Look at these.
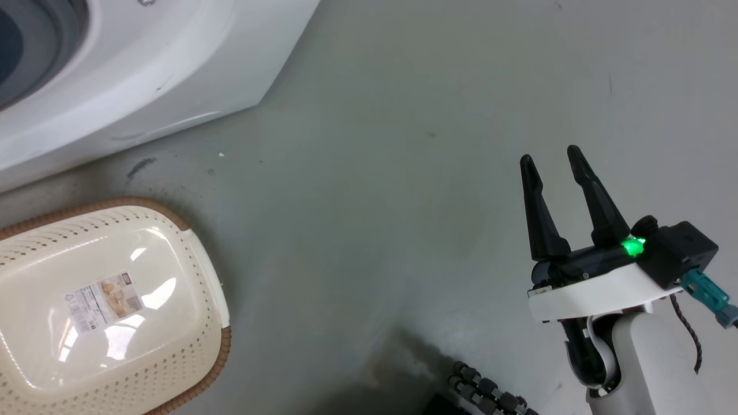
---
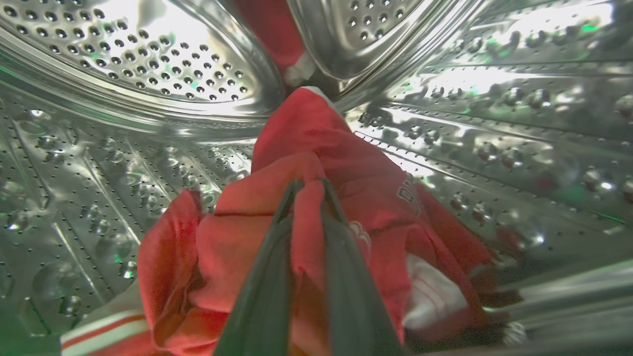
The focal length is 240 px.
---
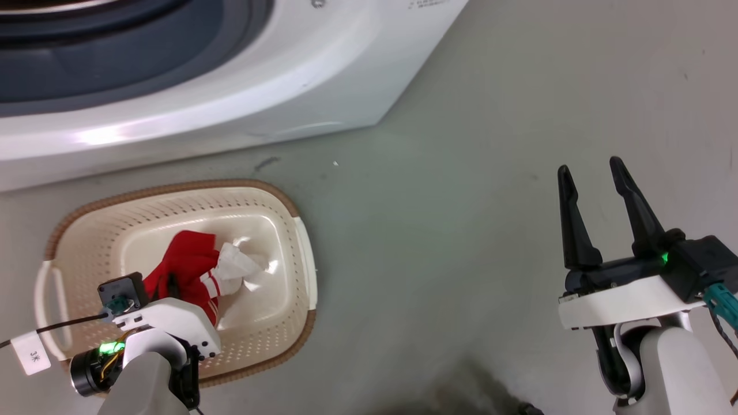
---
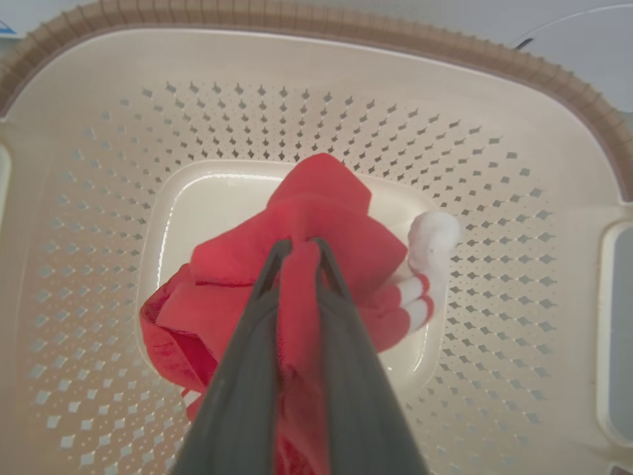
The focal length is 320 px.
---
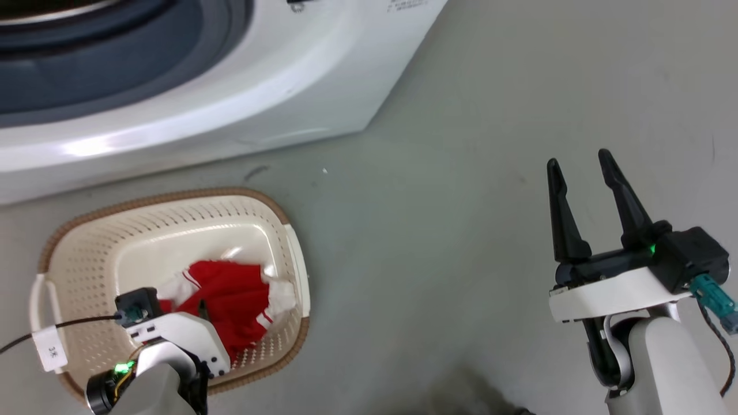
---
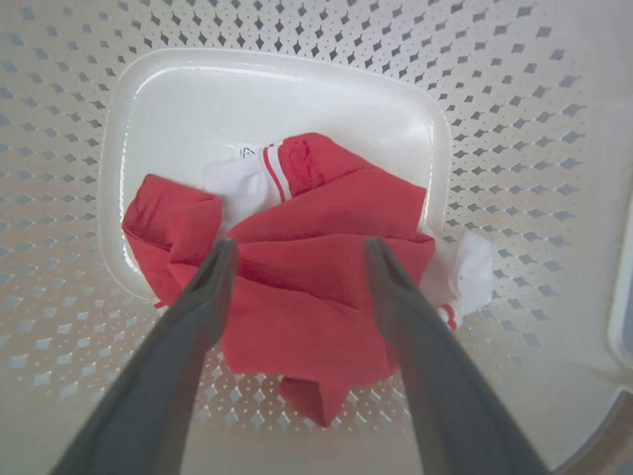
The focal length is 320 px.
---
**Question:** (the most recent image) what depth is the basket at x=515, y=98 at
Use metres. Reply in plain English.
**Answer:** It's 0.191 meters away.

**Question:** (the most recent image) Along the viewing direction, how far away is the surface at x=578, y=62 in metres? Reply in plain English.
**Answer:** Looks like 0.150 meters.

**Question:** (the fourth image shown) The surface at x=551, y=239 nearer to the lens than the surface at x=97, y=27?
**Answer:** no

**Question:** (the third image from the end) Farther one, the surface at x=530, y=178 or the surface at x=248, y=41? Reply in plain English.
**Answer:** The surface at x=530, y=178, by depth.

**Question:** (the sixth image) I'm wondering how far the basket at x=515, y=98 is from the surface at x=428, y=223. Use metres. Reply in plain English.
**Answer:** It's about 0.105 meters.

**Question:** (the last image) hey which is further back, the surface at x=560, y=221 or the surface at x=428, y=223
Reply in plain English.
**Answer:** The surface at x=428, y=223, by depth.

